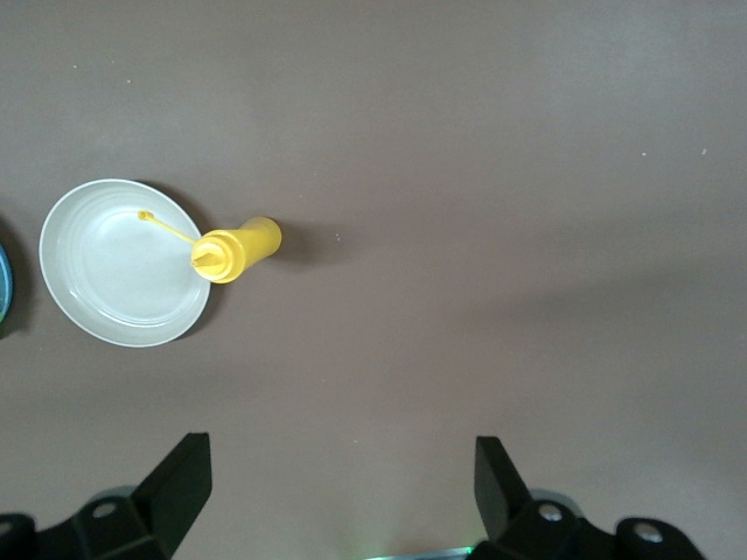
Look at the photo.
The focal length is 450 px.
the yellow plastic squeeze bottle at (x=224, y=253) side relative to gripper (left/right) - left
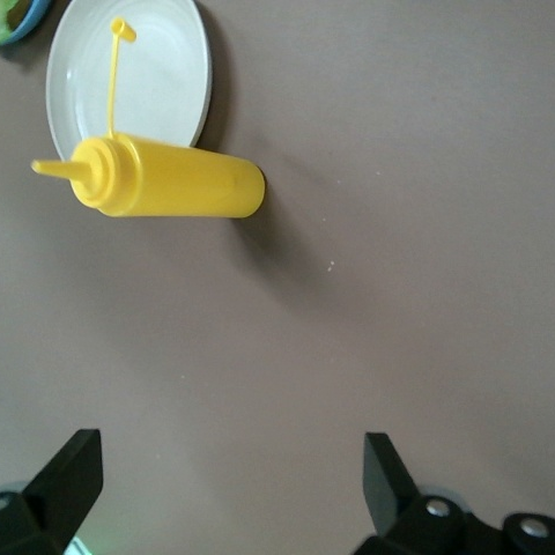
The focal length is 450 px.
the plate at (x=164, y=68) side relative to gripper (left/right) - left
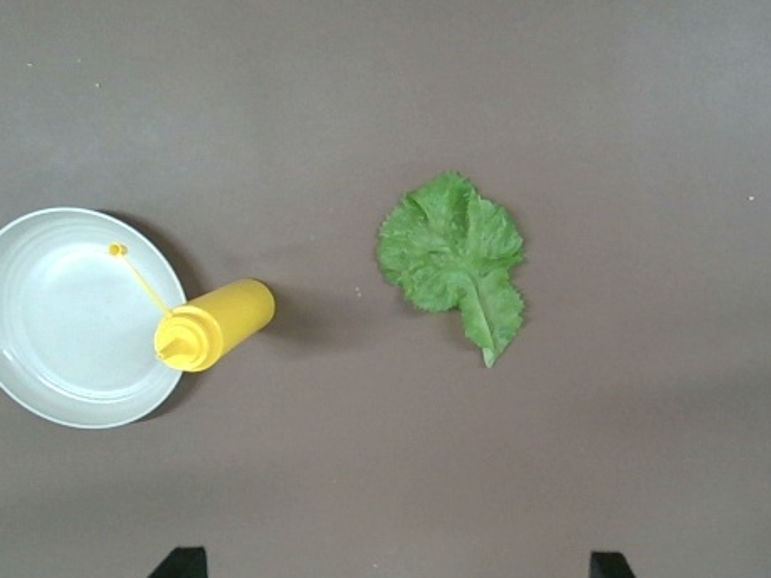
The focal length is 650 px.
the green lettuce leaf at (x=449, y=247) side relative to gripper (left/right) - right
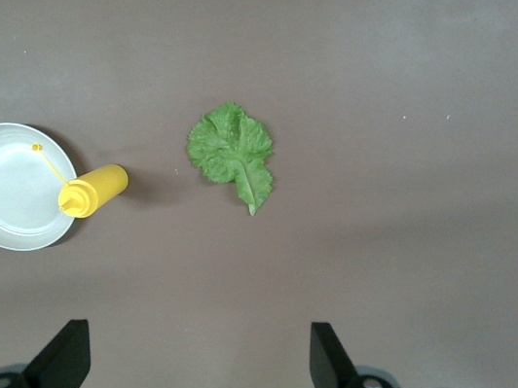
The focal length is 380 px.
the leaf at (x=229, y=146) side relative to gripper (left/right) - right
